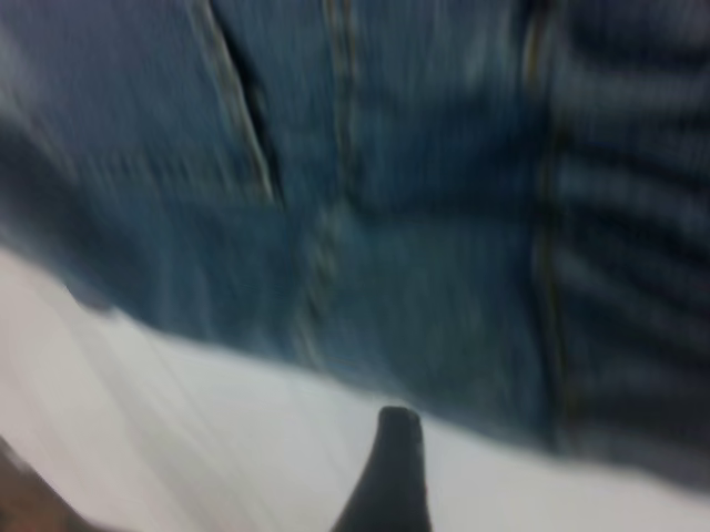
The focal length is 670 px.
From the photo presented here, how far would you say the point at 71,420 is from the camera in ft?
1.443

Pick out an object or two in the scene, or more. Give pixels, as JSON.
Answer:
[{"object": "pants", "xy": [388, 222]}]

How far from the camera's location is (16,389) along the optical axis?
18.52 inches
